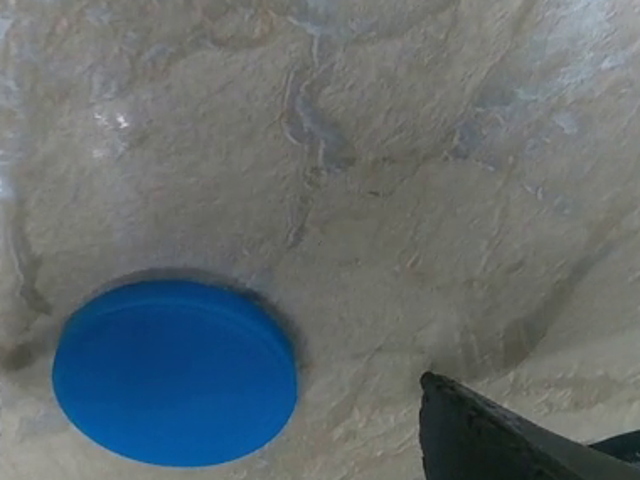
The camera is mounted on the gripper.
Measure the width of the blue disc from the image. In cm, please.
4.9 cm
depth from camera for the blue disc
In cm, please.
14.6 cm
